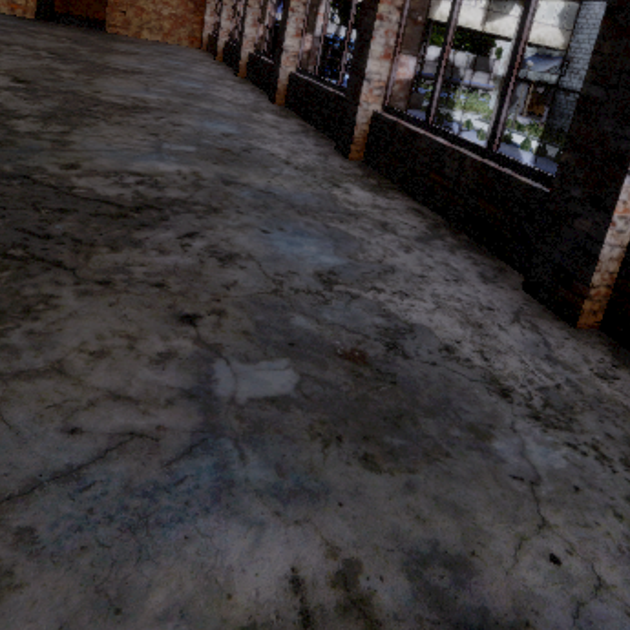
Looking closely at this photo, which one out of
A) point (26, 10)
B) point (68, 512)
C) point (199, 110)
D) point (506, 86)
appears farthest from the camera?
point (26, 10)

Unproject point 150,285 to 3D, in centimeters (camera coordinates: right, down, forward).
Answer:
(-90, -19, 334)

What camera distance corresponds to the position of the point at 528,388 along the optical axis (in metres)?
3.02

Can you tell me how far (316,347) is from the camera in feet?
9.96

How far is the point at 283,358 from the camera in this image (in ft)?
9.49

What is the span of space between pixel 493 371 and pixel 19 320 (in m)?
2.33

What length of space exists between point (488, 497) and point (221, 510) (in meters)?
0.97

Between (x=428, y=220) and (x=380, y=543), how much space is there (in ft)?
13.1

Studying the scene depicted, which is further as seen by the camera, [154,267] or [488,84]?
[488,84]

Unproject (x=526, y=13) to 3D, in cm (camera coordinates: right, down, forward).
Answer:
(182, -258, 454)

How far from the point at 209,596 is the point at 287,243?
2.84 metres

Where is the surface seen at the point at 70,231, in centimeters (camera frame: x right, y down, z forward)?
(-156, -57, 384)

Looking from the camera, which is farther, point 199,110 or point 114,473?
point 199,110

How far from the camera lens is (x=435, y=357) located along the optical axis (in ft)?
10.3

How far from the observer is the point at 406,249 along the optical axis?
465 cm

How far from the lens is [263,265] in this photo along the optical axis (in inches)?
152

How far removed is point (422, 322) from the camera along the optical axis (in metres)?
3.50

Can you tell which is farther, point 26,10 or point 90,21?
point 90,21

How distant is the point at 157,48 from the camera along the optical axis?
62.3ft

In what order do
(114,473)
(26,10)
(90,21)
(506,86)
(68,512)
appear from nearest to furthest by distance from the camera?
(68,512)
(114,473)
(506,86)
(26,10)
(90,21)

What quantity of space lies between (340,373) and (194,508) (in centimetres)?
103

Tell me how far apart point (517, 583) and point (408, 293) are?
214cm

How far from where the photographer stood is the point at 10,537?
6.02 ft
